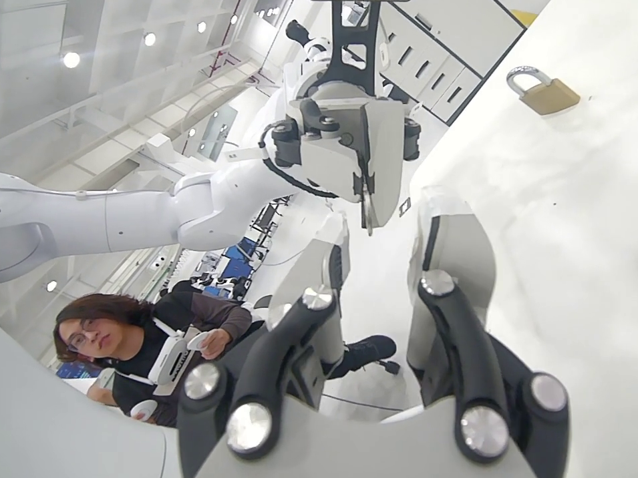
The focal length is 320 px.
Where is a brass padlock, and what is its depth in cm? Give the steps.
Position in the image: (550, 96)
Endpoints: (529, 106), (550, 78)
Apparent size = √((550 - 529)² + (106 - 78)²) = 35 px
Actual size ≈ 3.4 cm
Depth = focal length · actual size / apparent size = 320 · 3.4 / 35 = 31.1 cm
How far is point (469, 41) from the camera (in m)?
2.16
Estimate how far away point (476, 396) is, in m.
0.06
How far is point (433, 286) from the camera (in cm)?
8.5
